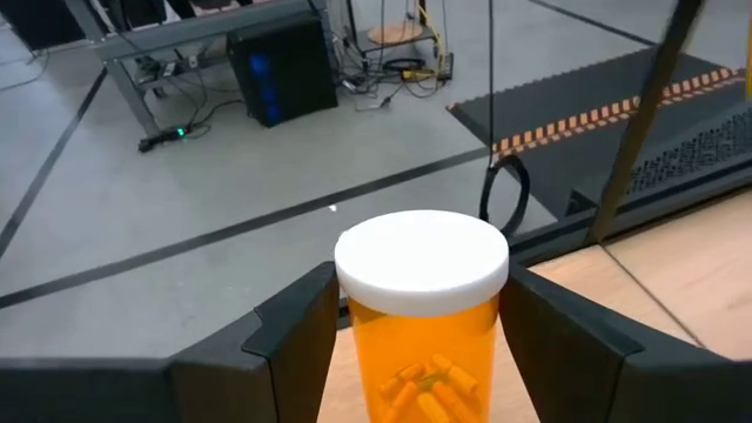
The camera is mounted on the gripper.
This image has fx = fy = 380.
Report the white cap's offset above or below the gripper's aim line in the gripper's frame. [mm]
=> Up: 13 millimetres
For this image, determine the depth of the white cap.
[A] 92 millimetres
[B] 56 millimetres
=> A
